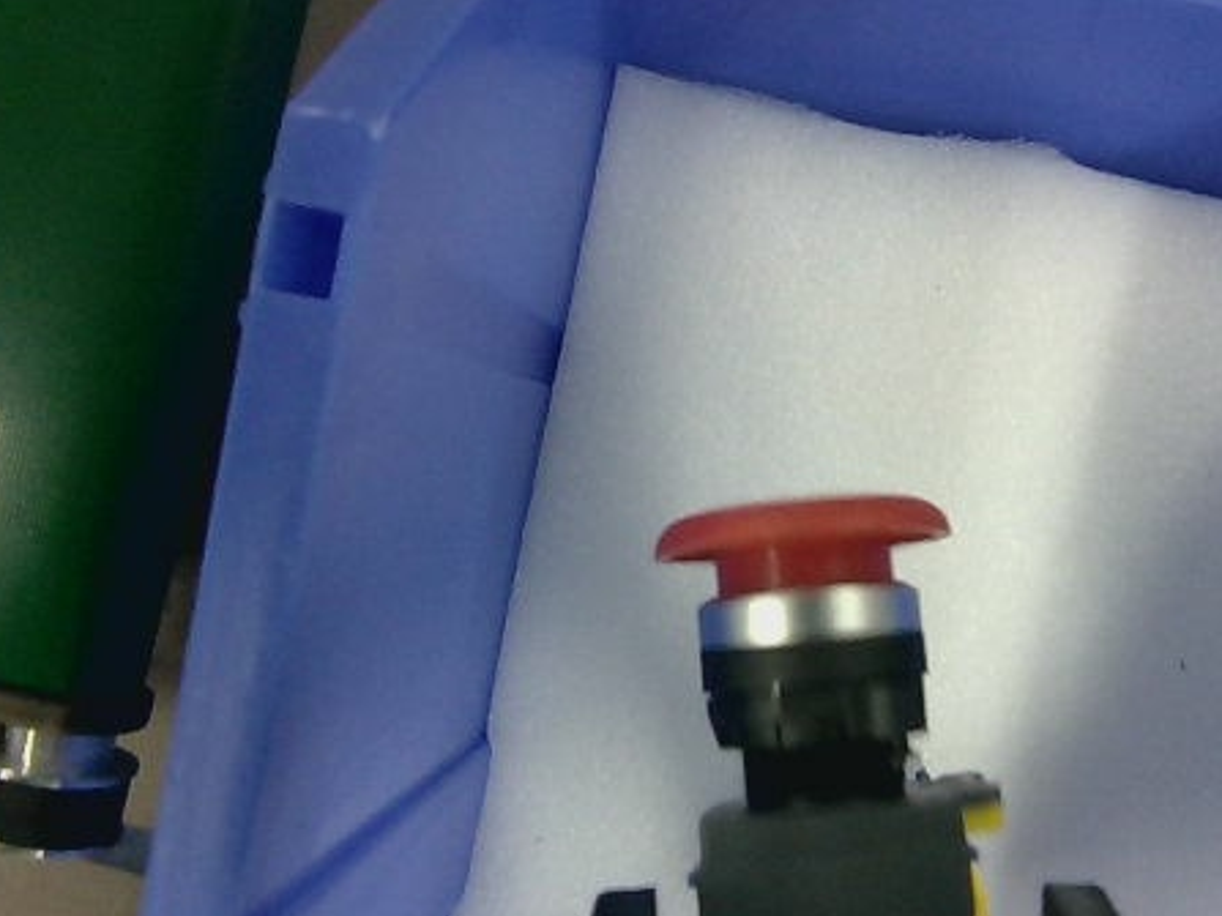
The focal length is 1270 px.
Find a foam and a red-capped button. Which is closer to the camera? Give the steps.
Foam: at (1152, 392), depth ≈ 23.8 cm
Red-capped button: at (832, 540), depth ≈ 15.6 cm
Depths: 15.6 < 23.8
Closer: red-capped button
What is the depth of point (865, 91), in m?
0.246
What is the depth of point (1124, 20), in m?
0.214
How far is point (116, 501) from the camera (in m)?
0.213
